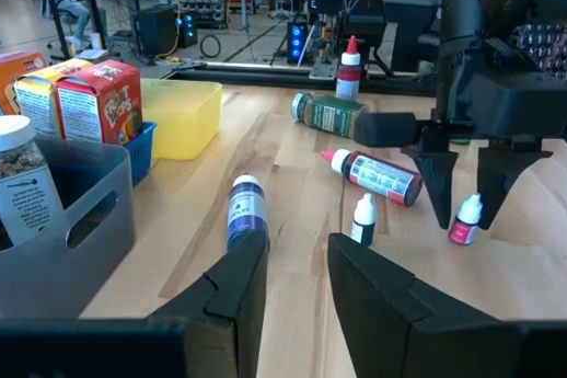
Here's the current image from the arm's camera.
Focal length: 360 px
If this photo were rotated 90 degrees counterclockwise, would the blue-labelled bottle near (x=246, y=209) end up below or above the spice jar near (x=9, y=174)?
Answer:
above
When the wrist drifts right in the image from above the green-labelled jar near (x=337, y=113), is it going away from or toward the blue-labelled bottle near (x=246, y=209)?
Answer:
away from
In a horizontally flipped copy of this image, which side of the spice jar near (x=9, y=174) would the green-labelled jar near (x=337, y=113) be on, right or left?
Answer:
left
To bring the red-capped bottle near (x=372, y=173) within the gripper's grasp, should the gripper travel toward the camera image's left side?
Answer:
no
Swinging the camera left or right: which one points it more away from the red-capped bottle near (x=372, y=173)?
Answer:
left
